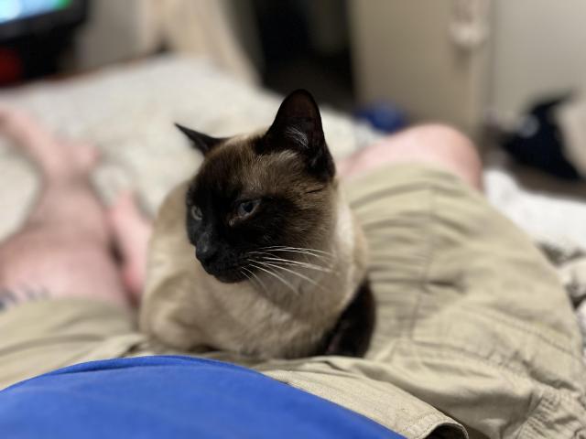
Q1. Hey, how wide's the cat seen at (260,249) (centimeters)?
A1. I'd estimate 15.2 cm.

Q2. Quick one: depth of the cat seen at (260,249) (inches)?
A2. About 21.4 in.

